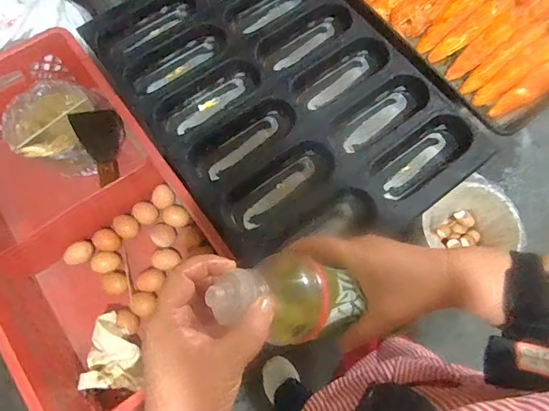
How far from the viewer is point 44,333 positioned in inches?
28.07

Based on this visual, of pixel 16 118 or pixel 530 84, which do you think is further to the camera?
pixel 16 118

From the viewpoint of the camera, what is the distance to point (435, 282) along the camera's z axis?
0.334 meters

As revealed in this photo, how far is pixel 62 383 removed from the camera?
0.658 metres

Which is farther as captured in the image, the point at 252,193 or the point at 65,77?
the point at 65,77

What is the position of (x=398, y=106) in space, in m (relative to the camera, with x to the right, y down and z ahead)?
(0.205, -0.164, 0.677)

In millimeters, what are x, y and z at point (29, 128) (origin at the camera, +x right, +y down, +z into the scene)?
(-485, -156, 853)

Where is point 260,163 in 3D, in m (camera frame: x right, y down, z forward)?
(-0.020, -0.066, 0.654)

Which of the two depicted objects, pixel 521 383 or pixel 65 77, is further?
pixel 65 77

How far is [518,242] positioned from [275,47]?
839mm

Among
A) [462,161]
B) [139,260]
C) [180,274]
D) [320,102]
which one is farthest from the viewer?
[139,260]

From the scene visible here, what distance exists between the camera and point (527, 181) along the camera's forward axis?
1412mm

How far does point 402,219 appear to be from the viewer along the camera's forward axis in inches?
23.59

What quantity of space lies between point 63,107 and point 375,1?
0.666 meters

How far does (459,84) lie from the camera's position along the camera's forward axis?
2.257 feet

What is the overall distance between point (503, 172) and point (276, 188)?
110.5 cm

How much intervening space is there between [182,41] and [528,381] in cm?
69.3

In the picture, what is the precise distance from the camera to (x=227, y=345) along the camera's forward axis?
27.9 cm

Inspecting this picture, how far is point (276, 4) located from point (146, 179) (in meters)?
0.414

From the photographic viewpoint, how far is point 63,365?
0.700 meters

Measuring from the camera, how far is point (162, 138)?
679 mm

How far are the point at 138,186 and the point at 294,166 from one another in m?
0.338

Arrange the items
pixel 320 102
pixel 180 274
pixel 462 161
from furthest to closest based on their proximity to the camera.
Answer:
pixel 320 102, pixel 462 161, pixel 180 274
